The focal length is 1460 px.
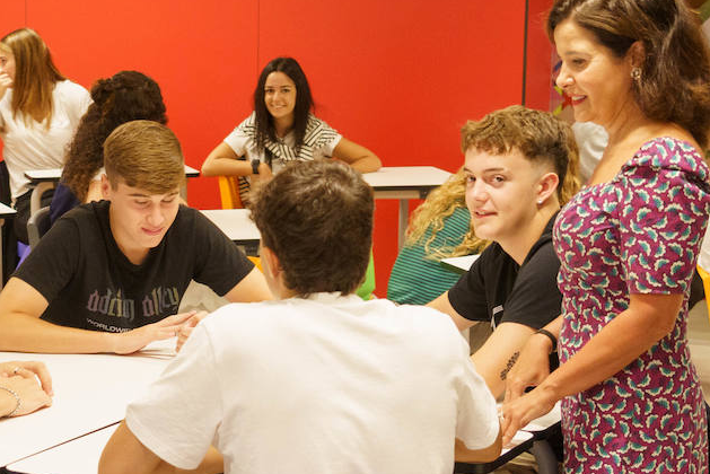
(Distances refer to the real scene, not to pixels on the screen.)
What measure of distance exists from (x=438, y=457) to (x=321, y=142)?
4125mm

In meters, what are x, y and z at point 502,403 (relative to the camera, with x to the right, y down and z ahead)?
(0.25, 0.28, 2.48)

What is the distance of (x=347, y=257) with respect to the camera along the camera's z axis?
1941mm

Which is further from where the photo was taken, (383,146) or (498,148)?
(383,146)

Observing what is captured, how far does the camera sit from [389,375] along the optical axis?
192 centimetres

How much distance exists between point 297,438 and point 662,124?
838 millimetres

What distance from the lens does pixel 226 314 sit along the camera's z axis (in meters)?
1.89

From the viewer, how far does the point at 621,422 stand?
235 cm

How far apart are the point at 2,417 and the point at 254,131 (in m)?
3.67

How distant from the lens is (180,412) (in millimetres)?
1902

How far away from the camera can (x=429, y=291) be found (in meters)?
3.74

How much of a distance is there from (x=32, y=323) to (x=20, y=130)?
308 cm

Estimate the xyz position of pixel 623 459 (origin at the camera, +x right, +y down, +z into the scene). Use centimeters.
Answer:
(42, 35, 235)

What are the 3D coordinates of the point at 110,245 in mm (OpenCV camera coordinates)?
(-516, 17, 3047)

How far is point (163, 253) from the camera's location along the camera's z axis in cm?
310

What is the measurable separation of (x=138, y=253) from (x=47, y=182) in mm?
2588

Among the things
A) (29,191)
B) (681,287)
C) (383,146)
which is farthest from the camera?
(383,146)

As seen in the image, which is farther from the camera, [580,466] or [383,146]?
[383,146]

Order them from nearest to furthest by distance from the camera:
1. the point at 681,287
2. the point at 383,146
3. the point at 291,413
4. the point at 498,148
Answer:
the point at 291,413, the point at 681,287, the point at 498,148, the point at 383,146

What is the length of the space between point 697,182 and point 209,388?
2.78 feet

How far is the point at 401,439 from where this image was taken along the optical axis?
193cm

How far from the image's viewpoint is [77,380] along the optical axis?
8.87 feet
